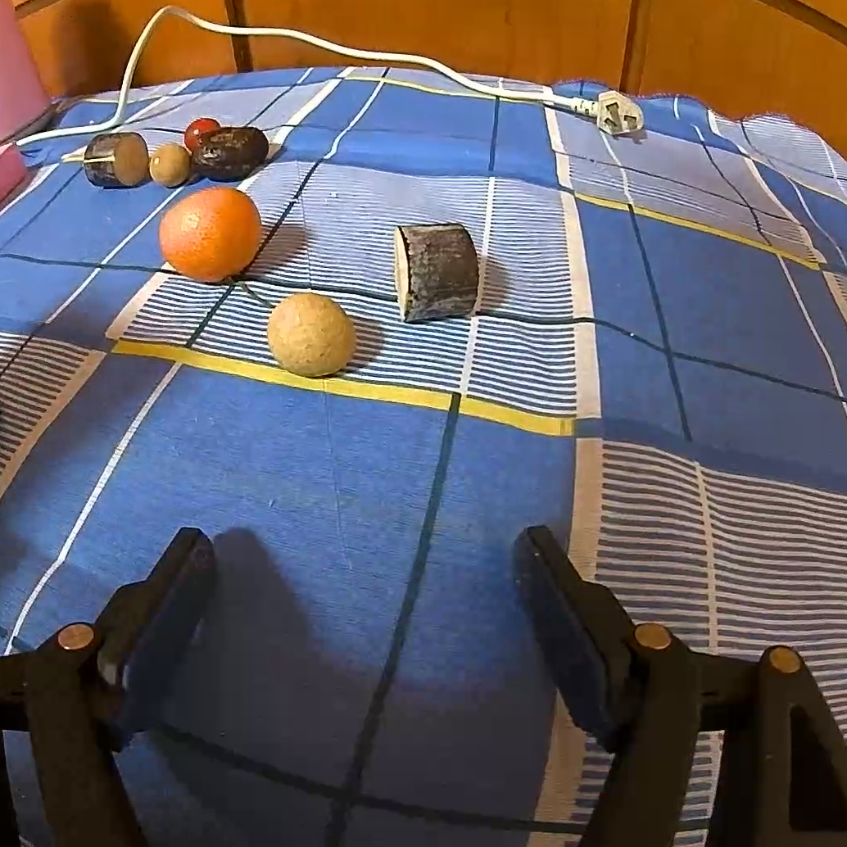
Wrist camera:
<question>I'm trying to tell which is farther from the camera, the small tan-green round fruit located at (311, 333) or the small red round fruit located at (201, 126).</question>
<answer>Between the small tan-green round fruit located at (311, 333) and the small red round fruit located at (201, 126), the object deeper in the scene is the small red round fruit.</answer>
<question>Is the small tan-green round fruit located at (311, 333) small enough across to fit a 1 cm opening?</question>
<answer>Nope.</answer>
